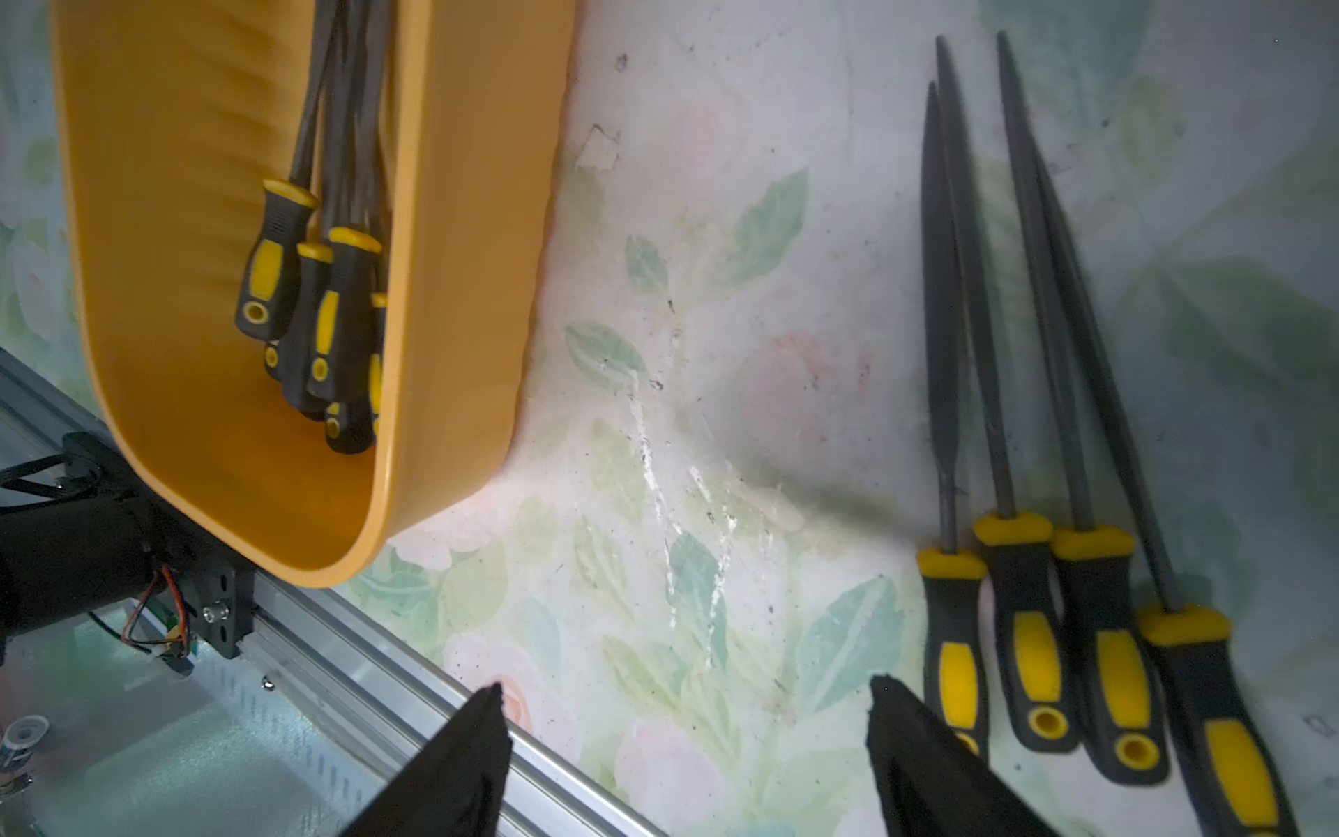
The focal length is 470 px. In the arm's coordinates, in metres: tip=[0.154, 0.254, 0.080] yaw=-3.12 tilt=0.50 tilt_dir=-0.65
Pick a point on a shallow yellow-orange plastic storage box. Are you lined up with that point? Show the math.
Shallow yellow-orange plastic storage box: pixel (178, 77)
Where the gripper would land: (756, 556)
Error right in the image ≈ -0.204 m
Error up in the image ≈ 0.154 m
Image right, in the arm's axes = (cos(yaw), sin(yaw)) = (cos(-3.12), sin(-3.12)) = (-1.000, -0.022)
Image up, in the arm's axes = (-sin(yaw), cos(yaw)) = (0.022, -1.000)
Move = error right × image right + error up × image up = -0.204 × (-1.000, -0.022) + 0.154 × (0.022, -1.000) = (0.207, -0.150) m
Goal = tip + move = (0.154, 0.254) + (0.207, -0.150) = (0.361, 0.104) m
Length of the move = √(0.207² + (-0.150)²) = 0.256 m
Lined up (within 0.02 m)? 0.256 ≥ 0.02, so no
